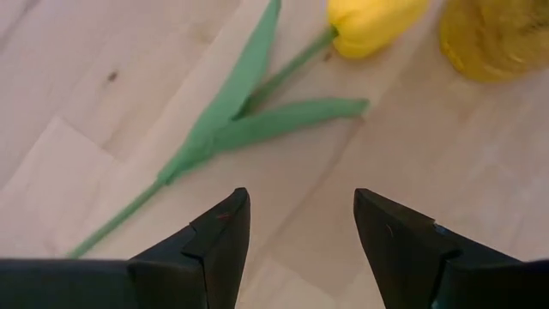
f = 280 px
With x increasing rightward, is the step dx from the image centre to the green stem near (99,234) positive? no
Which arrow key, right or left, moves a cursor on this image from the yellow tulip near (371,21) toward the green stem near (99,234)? left
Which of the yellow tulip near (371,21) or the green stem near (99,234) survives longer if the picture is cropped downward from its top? the green stem
